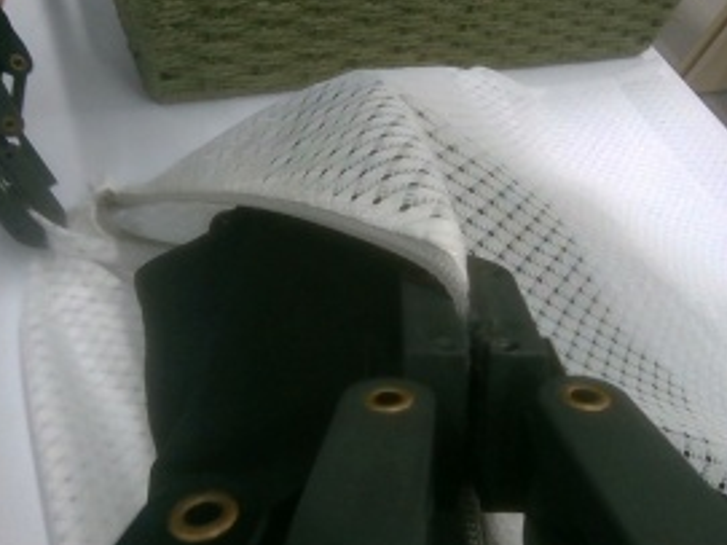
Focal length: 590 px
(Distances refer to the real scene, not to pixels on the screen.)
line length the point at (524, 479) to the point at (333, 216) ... 64 mm
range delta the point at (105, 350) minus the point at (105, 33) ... -100 mm
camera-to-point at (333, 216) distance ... 119 mm
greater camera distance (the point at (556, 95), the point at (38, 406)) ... the point at (556, 95)
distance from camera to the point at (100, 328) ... 242 mm
